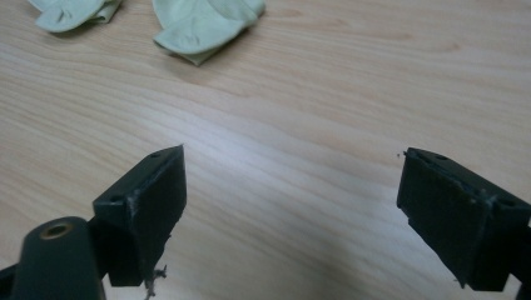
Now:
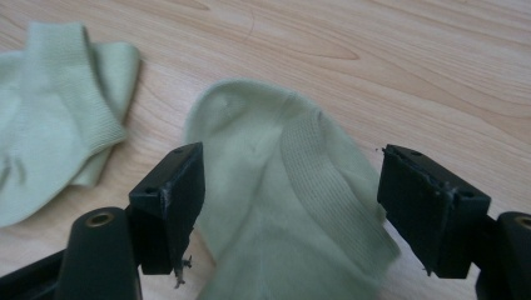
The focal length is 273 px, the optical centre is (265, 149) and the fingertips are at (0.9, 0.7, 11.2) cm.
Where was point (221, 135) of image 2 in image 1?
out of view
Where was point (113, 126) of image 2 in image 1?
out of view
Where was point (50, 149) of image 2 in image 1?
[85, 0]
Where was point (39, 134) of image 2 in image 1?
out of view
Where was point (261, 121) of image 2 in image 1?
out of view
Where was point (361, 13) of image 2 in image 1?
out of view
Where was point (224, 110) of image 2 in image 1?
out of view
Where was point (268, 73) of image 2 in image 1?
out of view
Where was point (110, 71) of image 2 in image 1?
out of view
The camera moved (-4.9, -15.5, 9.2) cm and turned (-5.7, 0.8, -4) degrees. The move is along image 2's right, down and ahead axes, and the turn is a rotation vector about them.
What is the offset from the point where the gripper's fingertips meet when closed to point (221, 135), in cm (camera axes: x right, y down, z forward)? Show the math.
Same point in image 1: out of view, so can't triangulate
Depth ≈ 10.8 cm
Right of the camera = (x - centre x) * depth / focal length = (221 - 265) * 10.8 / 273 = -1.7 cm
Down from the camera = (y - centre y) * depth / focal length = (135 - 149) * 10.8 / 273 = -0.6 cm
From the fingertips = (right, down, depth) - fingertips = (-1.7, -0.6, 10.8) - (0.9, 0.7, 11.2) = (-2.6, -1.3, -0.4) cm
Would the fingertips close on that exact spot? maybe
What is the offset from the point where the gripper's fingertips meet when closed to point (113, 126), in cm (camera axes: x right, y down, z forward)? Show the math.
Same point in image 1: out of view, so can't triangulate
Depth ≈ 12.1 cm
Right of the camera = (x - centre x) * depth / focal length = (113 - 265) * 12.1 / 273 = -6.7 cm
Down from the camera = (y - centre y) * depth / focal length = (126 - 149) * 12.1 / 273 = -1.0 cm
From the fingertips = (right, down, depth) - fingertips = (-6.7, -1.0, 12.1) - (0.9, 0.7, 11.2) = (-7.6, -1.7, 0.9) cm
Would the fingertips close on that exact spot? no
